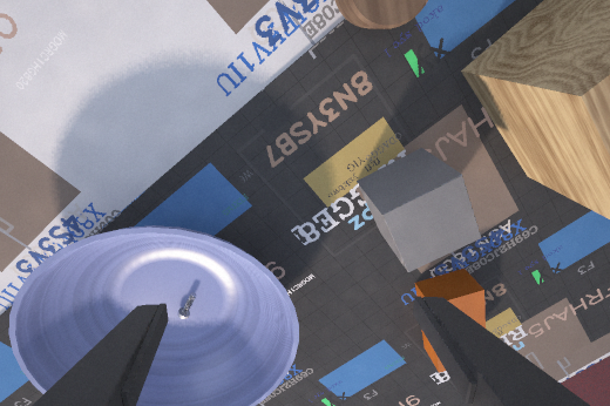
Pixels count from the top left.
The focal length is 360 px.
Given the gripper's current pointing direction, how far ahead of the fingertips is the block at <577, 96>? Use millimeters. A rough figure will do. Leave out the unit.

18

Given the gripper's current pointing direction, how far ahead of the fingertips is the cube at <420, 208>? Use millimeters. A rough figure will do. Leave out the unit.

51

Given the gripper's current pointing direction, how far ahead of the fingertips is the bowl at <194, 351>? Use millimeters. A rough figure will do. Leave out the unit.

88

